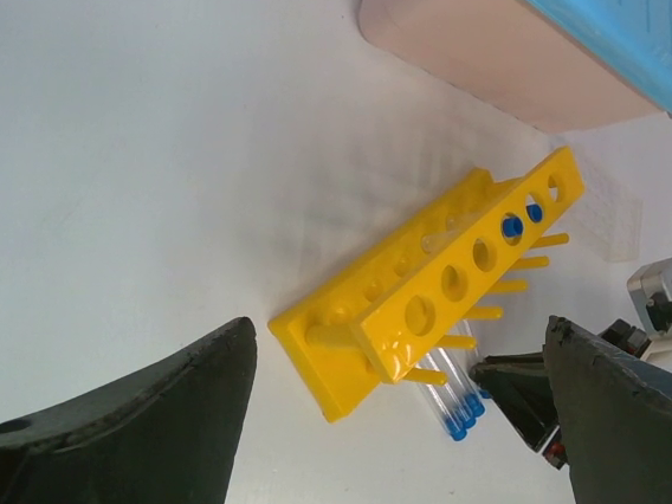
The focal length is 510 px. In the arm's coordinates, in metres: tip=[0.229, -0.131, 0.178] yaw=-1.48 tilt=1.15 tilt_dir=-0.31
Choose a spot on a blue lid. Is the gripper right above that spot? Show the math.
Blue lid: pixel (647, 24)
Spot straight below the gripper: (196, 330)
Gap right in the image ≈ 0.242 m
Gap up in the image ≈ 0.207 m
Image right, in the arm's axes = (cos(yaw), sin(yaw)) = (cos(-1.48), sin(-1.48)) = (0.091, -0.996)
Image up, in the arm's axes = (-sin(yaw), cos(yaw)) = (0.996, 0.091)
Move = gap right × image right + gap up × image up = 0.242 × (0.091, -0.996) + 0.207 × (0.996, 0.091) = (0.228, -0.222) m
New position = tip + move = (0.229, -0.131) + (0.228, -0.222) = (0.457, -0.353) m
Distance to move = √(0.228² + (-0.222)²) = 0.318 m
Lined up (within 0.02 m)? 0.318 ≥ 0.02, so no
